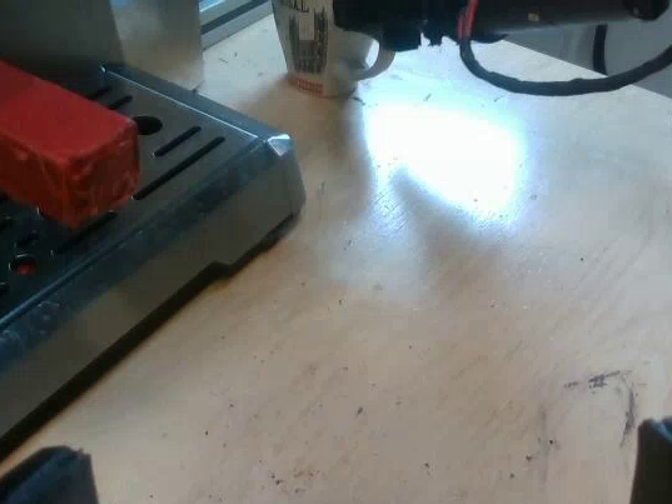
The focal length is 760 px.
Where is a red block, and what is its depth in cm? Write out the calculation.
Pixel: (54, 149)
Edges: (4, 190), (52, 84)
Apparent size = √((52 - 4)² + (190 - 84)²) = 116 px
True size ≈ 2.4 cm
Depth = focal length · true size / apparent size = 760 · 2.4 / 116 = 15.7 cm
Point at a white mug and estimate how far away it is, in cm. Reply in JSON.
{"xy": [325, 55], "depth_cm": 51.0}
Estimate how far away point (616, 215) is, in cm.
46.5
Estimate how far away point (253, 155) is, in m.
0.386
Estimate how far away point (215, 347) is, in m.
0.366
